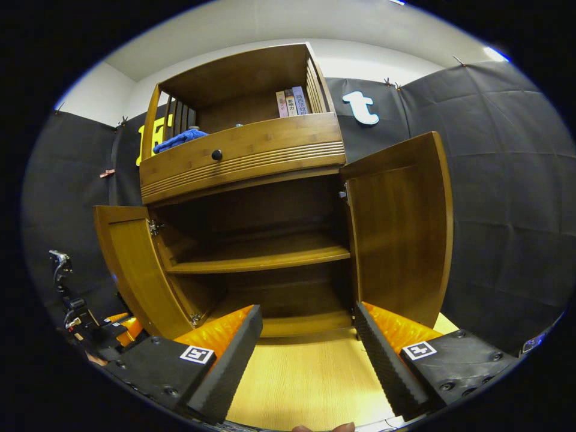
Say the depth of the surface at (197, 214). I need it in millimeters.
759 mm
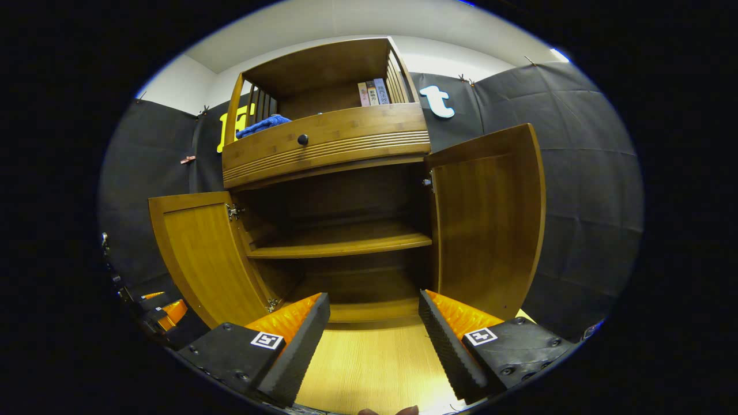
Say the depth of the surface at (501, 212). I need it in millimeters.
185 mm
